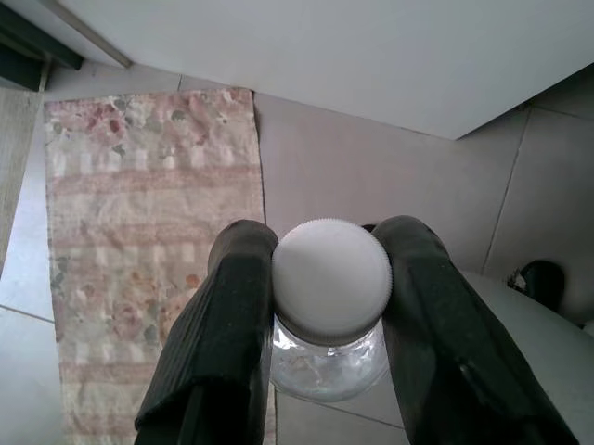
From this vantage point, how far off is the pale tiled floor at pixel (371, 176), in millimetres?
About 629 millimetres
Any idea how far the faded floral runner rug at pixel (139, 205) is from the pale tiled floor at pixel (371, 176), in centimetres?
About 41.2 centimetres
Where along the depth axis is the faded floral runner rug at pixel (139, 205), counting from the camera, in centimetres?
About 67.1 centimetres
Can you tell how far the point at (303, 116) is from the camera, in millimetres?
About 636 millimetres
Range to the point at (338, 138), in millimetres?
About 632 millimetres
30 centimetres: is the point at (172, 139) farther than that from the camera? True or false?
True
